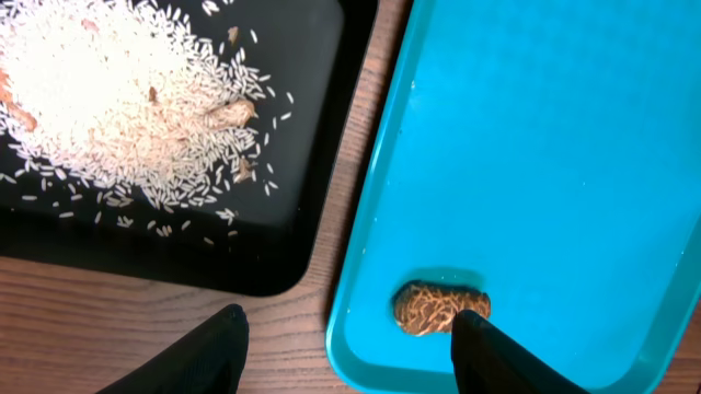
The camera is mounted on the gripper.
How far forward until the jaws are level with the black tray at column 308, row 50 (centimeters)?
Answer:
15.5 centimeters.
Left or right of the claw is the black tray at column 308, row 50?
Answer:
Left.
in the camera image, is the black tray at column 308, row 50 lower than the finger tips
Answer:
No.
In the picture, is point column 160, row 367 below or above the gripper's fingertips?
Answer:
Below.
